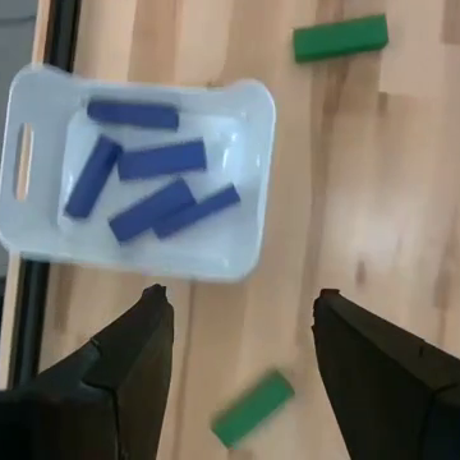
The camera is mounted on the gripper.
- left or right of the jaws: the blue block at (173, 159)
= left
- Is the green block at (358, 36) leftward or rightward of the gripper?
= right
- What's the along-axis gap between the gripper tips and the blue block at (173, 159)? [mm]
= 252
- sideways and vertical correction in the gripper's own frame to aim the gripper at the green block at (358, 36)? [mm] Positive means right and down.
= 111, -92
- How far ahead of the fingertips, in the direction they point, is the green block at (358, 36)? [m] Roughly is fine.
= 0.27
